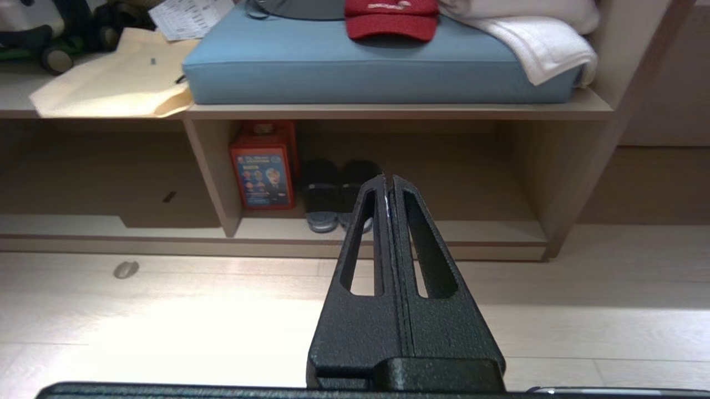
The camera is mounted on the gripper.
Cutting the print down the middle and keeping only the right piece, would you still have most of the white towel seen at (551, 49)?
yes
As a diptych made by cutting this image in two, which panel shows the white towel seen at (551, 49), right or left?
right
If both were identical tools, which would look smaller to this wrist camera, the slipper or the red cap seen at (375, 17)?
the slipper
